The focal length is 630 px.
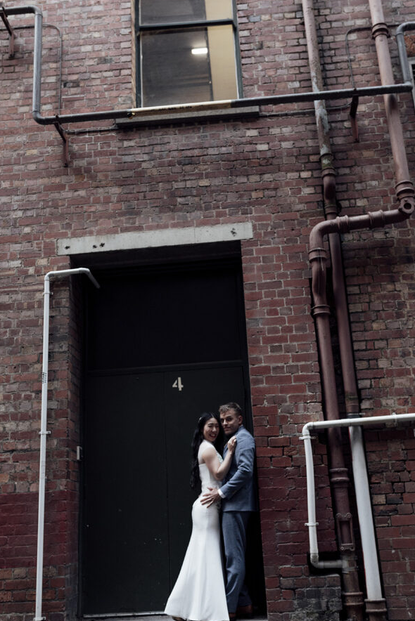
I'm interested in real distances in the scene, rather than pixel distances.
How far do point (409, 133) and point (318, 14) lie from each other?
1.68 m

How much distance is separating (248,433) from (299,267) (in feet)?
5.32

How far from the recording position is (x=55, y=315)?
5932mm

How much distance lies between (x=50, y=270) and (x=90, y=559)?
8.90ft

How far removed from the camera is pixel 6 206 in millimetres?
6265

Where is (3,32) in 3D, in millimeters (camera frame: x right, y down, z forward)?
(-2219, -3031, 6865)

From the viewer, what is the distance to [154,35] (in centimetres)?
722

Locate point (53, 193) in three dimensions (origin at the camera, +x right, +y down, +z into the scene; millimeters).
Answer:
(-1536, -1165, 6267)

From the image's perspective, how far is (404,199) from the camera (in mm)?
5777

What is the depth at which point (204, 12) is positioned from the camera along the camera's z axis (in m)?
7.30

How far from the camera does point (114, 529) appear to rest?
19.0 ft

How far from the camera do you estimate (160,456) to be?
593 centimetres

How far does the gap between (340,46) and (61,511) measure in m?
5.33

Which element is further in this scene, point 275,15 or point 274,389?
point 275,15

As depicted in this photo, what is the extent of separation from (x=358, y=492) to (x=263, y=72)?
14.1 feet

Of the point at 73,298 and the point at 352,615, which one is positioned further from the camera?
the point at 73,298

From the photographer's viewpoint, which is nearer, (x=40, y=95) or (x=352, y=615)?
(x=352, y=615)

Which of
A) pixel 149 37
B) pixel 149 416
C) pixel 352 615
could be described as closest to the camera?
pixel 352 615

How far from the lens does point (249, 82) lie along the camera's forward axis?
6554 mm

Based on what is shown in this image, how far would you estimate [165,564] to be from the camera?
18.6 ft

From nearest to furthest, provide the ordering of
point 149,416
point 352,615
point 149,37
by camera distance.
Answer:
point 352,615 < point 149,416 < point 149,37

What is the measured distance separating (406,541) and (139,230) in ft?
12.0

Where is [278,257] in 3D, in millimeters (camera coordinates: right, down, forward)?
(675, -502, 5950)
